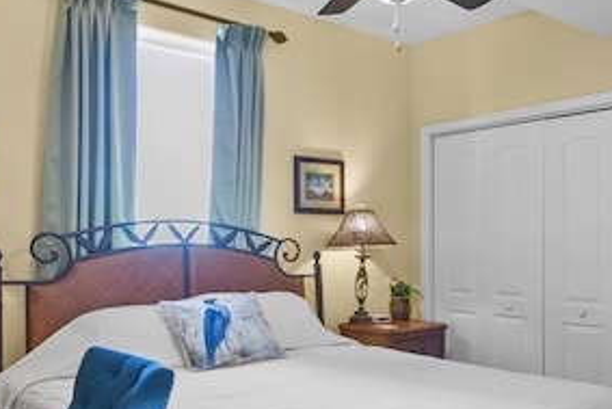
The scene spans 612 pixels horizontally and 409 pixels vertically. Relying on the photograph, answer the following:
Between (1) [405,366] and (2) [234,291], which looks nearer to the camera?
(1) [405,366]

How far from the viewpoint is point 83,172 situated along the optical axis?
349 centimetres

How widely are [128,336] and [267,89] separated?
6.22 feet

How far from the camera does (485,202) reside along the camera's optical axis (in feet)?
15.4

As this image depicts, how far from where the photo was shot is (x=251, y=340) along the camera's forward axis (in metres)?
3.27

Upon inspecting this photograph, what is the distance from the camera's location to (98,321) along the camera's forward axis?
10.3ft

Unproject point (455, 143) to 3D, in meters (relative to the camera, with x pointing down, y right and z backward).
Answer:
(-0.42, 1.07, -4.91)

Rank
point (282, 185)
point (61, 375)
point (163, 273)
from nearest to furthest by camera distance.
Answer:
point (61, 375), point (163, 273), point (282, 185)

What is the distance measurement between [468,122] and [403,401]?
281cm

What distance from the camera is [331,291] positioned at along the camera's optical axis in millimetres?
4604

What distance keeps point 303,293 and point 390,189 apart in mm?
1171

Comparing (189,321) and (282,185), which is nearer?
(189,321)

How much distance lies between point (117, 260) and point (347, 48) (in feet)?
7.40

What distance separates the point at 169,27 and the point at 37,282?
1.59 metres

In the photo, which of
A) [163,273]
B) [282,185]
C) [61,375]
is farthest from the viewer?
[282,185]

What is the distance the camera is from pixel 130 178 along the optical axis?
369 centimetres

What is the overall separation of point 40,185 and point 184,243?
31.8 inches

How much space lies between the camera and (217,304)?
3347 mm

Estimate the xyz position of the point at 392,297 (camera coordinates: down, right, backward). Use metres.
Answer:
(0.66, 0.61, -4.73)

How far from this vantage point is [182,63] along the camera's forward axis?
4.06m

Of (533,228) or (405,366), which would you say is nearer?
(405,366)

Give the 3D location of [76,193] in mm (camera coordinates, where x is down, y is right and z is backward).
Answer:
(-46, -1151, -3465)

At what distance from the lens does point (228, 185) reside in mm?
4037
